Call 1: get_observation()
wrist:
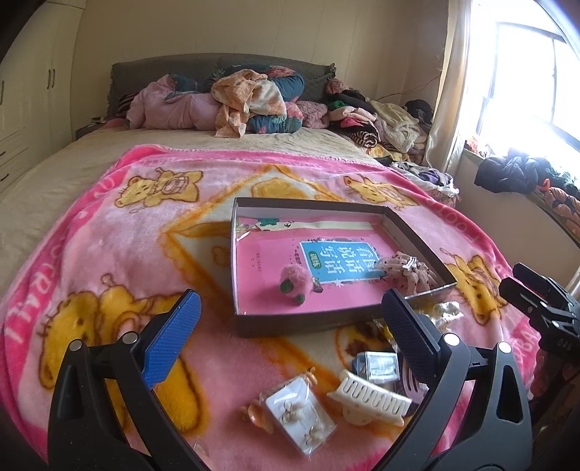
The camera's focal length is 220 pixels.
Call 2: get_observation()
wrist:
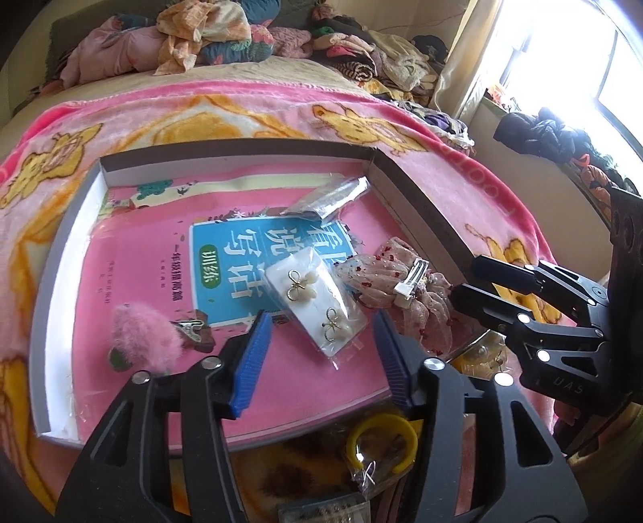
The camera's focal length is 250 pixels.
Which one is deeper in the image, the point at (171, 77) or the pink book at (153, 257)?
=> point at (171, 77)
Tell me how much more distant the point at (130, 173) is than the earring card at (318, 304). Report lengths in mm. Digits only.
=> 30
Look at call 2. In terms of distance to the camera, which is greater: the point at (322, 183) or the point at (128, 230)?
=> point at (322, 183)
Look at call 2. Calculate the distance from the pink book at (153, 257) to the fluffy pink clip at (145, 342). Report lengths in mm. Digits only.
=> 79
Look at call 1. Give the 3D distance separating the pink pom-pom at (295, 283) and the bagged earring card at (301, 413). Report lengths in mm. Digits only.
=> 133
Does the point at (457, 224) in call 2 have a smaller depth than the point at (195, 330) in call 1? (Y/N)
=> N
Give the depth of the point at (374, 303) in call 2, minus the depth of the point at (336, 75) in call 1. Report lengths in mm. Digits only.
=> -1728
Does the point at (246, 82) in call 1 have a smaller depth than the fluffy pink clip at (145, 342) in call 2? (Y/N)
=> N
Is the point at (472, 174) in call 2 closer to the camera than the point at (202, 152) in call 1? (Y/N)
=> Y
